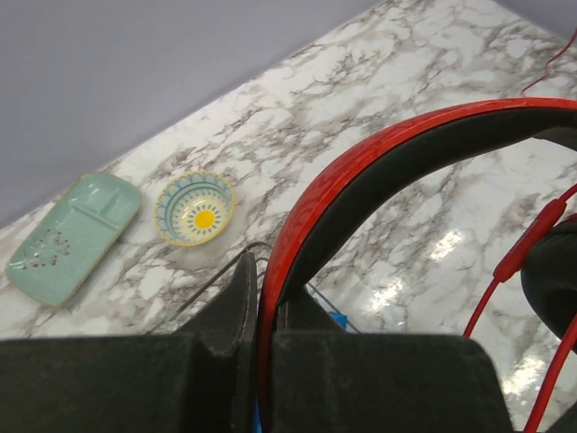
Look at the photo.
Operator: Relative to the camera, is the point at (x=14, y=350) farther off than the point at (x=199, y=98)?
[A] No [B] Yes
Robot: A
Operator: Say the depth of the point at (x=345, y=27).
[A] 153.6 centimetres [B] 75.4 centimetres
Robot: B
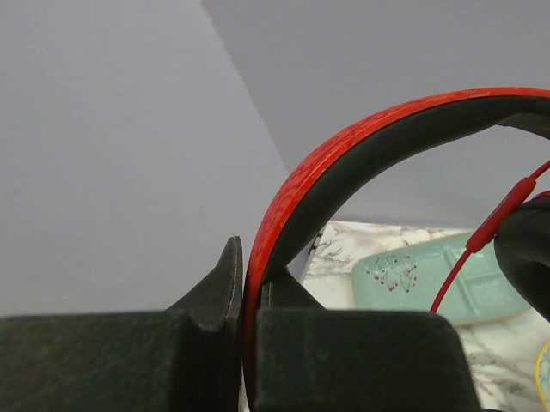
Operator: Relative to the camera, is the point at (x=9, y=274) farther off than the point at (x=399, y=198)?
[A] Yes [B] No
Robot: B
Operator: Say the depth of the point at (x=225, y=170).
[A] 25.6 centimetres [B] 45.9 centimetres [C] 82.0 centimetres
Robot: B
